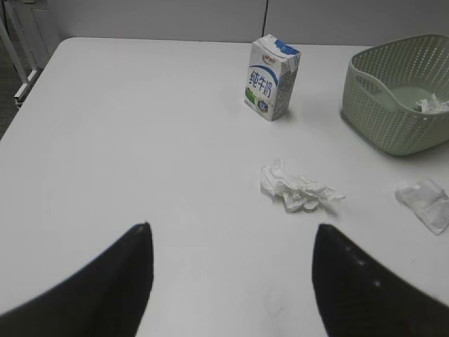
the paper at 303,193 L-R distance from jaws - right by 8.5 centimetres
fingertip plane to the paper at 303,193 - 24.9 centimetres
